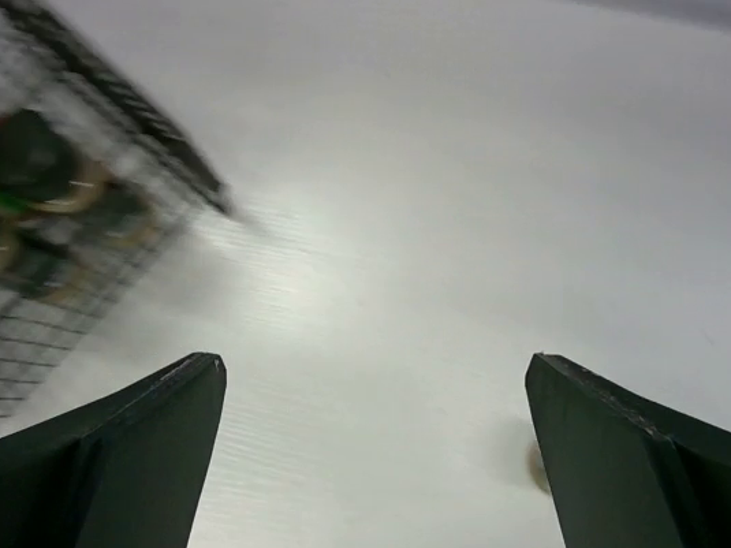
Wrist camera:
Between the spot at pixel (33,304) and the spot at pixel (324,437), what's the distance?
1) 22.1 cm 2) 10.1 cm
=> 1
What's the z-distance of the spot at pixel (324,437) from the camera?
1) 34.7 cm 2) 63.2 cm 3) 19.1 cm
=> 1
how far between the spot at pixel (58,347) and the spot at pixel (536,470)
1) 32.9 cm 2) 7.1 cm 3) 15.2 cm
=> 1
